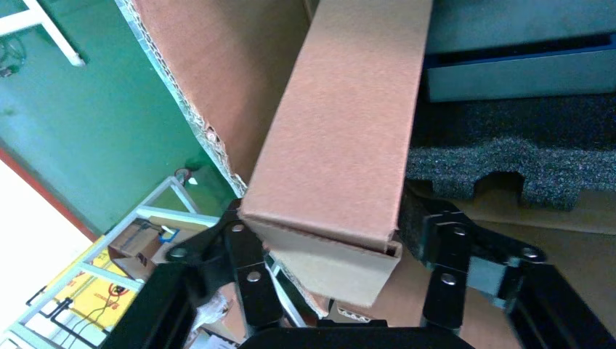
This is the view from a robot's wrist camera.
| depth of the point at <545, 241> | 28.2 cm |
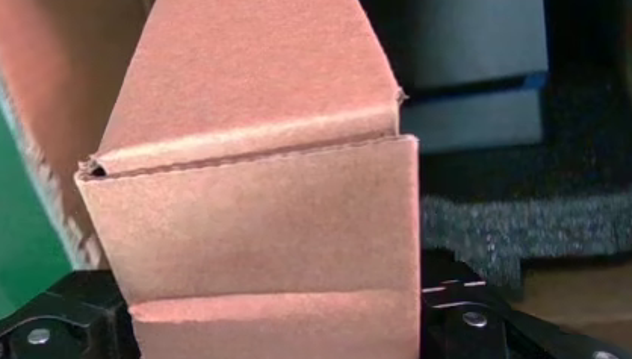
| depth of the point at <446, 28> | 47.3 cm |
